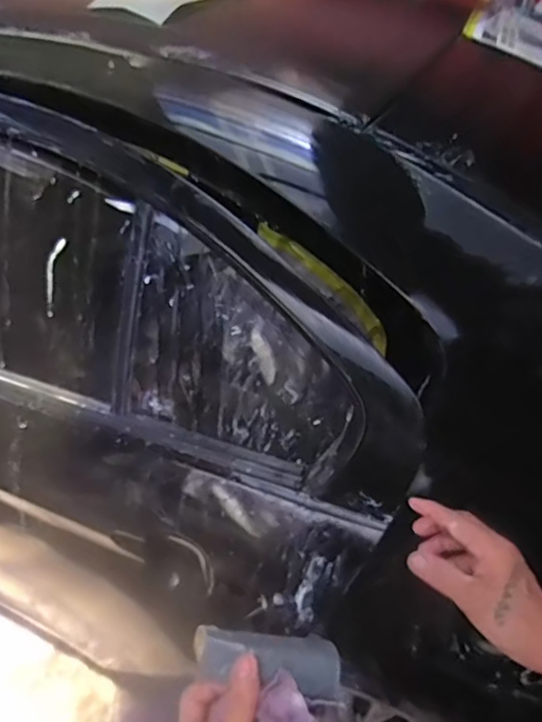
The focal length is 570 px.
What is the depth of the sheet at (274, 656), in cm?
47.6
